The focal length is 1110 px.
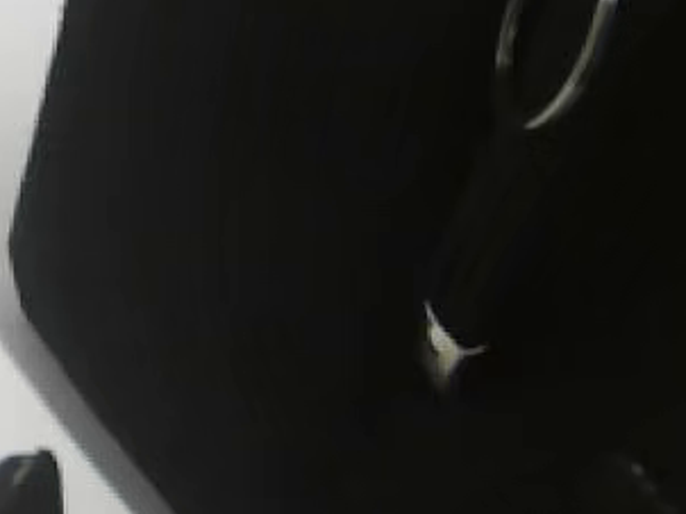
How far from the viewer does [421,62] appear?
0.419ft

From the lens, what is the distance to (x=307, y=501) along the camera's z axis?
6.54 inches

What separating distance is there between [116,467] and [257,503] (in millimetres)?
34

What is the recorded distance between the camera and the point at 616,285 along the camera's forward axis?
0.119 metres

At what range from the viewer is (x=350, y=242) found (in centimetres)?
14.3

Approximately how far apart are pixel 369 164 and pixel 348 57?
0.013m

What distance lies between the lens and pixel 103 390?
195 mm

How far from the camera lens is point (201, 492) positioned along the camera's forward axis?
0.184 meters

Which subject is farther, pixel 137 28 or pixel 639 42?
pixel 137 28

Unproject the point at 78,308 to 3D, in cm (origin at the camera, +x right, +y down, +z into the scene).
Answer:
(-4.6, 0.9, 19.1)

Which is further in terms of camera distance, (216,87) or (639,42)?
(216,87)

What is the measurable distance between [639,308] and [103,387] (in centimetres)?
10.7

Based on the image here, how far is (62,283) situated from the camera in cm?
19.2

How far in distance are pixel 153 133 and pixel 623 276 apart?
0.074 m

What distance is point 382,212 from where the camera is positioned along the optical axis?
0.138 m

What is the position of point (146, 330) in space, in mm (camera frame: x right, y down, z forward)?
(-32, 12, 179)

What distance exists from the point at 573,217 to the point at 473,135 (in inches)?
0.59

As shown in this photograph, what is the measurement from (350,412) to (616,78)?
63 millimetres

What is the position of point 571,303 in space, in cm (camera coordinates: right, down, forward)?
(2.5, 0.5, 12.4)

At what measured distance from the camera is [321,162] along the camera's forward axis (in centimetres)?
14.2
